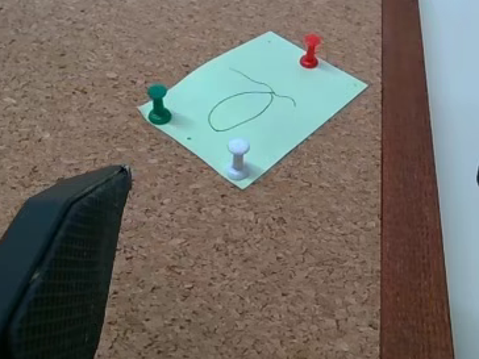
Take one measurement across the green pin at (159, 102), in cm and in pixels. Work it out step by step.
Actual size ~ 1.4 cm
Endpoints: (159, 84), (159, 124)
Apparent size = 124 - 84 = 40 px
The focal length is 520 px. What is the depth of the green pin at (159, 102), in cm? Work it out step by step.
Distance = focal length * actual size / apparent size = 520 * 1.4 / 40 = 18.2 cm
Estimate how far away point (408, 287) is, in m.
0.140
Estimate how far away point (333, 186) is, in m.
0.166
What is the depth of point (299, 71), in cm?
20.8
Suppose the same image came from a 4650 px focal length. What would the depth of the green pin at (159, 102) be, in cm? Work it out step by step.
Distance = focal length * actual size / apparent size = 4650 * 1.4 / 40 = 162.8 cm
